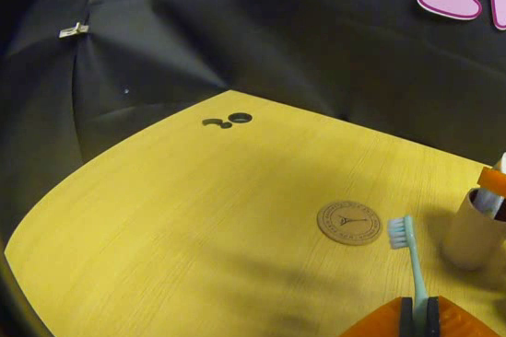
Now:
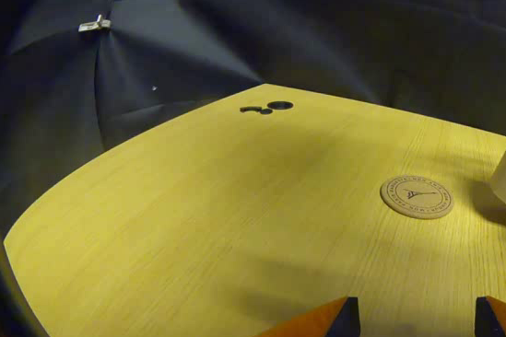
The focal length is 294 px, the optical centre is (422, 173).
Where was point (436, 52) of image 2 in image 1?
[388, 72]
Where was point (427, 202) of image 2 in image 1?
[357, 229]
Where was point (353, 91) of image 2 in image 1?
[309, 105]
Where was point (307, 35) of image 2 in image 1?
[269, 49]
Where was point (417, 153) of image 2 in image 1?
[357, 175]
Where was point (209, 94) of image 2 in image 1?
[178, 97]
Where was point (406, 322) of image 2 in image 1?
[323, 334]
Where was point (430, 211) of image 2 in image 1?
[358, 238]
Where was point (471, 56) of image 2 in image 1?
[422, 78]
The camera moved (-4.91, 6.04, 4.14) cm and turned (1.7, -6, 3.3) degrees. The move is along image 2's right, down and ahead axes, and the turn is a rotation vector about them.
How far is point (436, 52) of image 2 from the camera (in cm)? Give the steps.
Match in image 1: (388, 72)
Lens distortion: too large to triangulate
Estimated depth: about 54.5 cm
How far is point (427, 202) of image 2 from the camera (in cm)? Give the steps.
Match in image 1: (357, 229)
Lens distortion: too large to triangulate
Estimated depth: about 34.6 cm
